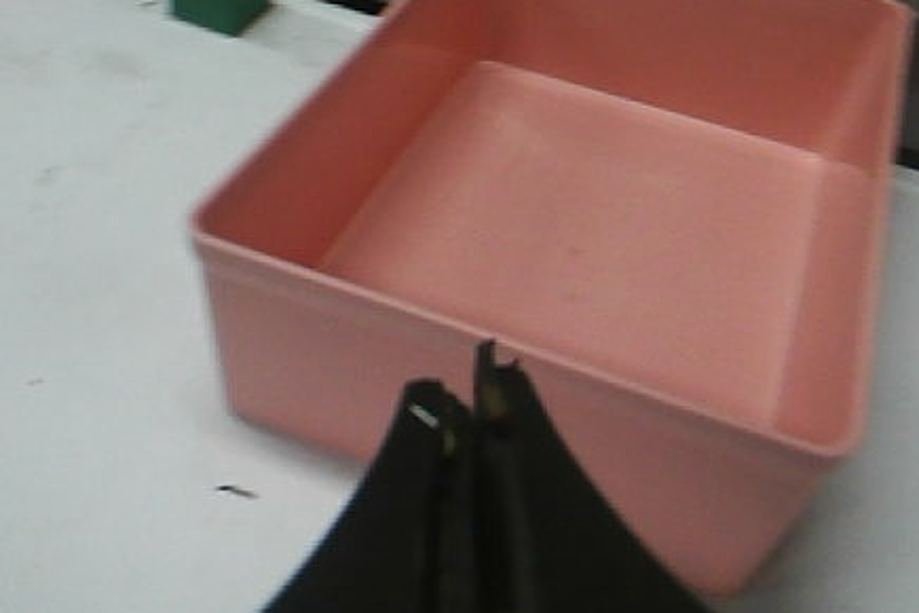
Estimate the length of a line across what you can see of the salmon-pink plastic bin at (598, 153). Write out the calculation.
Real size ~ 23.6 cm
Edges: (250, 161), (874, 314)
Size in pixels = sqrt((874 - 250)**2 + (314 - 161)**2) = 642 px
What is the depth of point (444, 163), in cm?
56.6
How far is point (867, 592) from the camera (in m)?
0.394
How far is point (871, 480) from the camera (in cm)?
43.5
